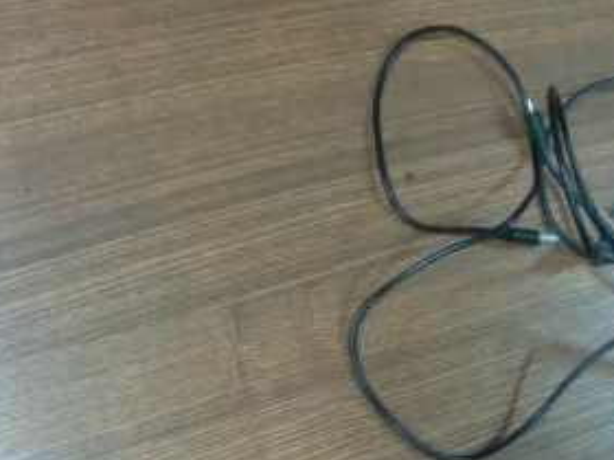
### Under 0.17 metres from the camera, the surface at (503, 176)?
no

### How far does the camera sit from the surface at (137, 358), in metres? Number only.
0.334

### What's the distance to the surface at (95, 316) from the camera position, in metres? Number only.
0.335

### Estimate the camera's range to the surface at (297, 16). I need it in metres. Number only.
0.389

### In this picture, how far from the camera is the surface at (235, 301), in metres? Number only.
0.348

